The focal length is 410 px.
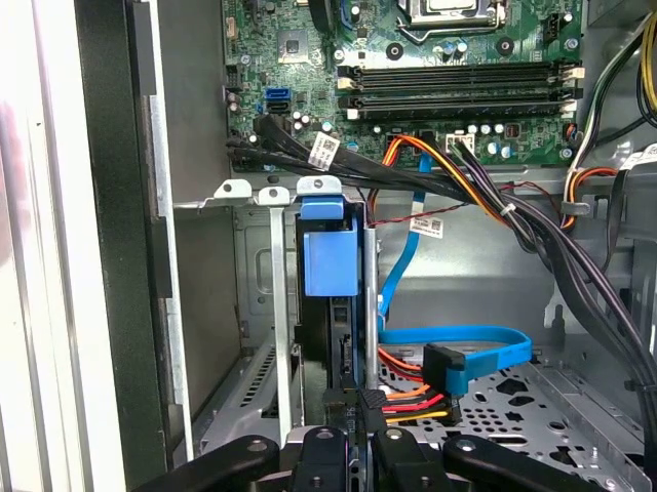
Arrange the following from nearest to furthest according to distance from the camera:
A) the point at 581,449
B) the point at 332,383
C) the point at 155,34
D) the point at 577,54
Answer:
the point at 155,34 < the point at 332,383 < the point at 581,449 < the point at 577,54

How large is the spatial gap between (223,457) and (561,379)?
10.74 inches

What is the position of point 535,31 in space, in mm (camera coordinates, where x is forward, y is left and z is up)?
(274, -142, 151)

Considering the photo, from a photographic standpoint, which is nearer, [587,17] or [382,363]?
[382,363]

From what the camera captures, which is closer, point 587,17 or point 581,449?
point 581,449

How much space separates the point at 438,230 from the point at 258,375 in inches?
5.94

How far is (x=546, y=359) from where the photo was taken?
316mm

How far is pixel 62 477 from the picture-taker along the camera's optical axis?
1.207 ft

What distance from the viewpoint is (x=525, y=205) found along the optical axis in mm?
243

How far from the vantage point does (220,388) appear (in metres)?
0.253

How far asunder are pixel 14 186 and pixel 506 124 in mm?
391

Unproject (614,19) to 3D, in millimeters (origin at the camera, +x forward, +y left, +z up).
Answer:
(270, -193, 156)

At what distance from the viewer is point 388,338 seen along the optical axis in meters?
0.224

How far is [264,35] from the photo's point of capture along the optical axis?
0.287 m

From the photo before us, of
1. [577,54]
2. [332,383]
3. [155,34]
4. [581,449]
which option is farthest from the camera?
[577,54]

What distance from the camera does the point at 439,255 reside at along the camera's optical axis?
1.045 ft

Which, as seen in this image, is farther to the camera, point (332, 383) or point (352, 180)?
point (352, 180)

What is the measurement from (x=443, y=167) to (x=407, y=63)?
0.295 feet

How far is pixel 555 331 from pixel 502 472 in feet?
0.857

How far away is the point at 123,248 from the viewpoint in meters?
0.150

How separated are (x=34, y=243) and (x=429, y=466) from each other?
372 mm

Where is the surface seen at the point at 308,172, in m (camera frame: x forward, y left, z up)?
(0.242, 0.011, 0.047)

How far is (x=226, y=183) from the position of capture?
0.162m
